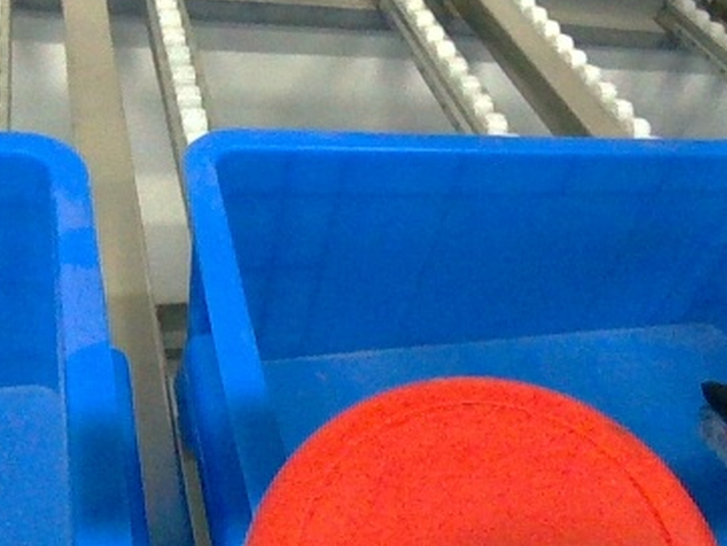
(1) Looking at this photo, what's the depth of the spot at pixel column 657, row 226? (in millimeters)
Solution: 518 mm
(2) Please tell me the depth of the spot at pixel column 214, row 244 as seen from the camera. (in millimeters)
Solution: 335 mm
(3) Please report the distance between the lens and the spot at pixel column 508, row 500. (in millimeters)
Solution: 65 mm
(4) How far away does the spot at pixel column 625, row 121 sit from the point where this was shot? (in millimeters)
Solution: 872 mm
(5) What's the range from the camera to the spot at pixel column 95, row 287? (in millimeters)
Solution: 306 mm
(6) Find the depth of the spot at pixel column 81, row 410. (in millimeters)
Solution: 265 mm
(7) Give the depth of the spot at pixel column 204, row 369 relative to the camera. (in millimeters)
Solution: 315 mm
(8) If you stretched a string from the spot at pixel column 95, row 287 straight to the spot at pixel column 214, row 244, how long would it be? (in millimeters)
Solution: 52 mm
